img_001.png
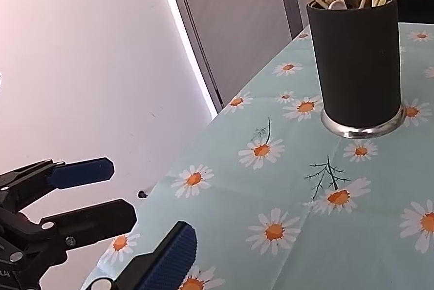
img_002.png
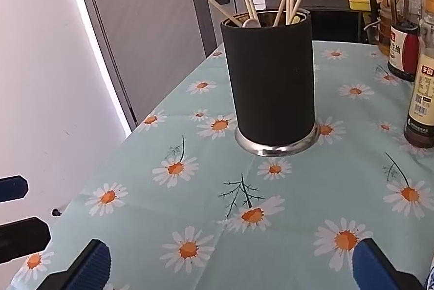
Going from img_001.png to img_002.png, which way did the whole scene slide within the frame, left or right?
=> left
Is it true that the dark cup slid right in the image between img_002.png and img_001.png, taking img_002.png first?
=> yes
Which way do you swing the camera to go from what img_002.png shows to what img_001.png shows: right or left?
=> left
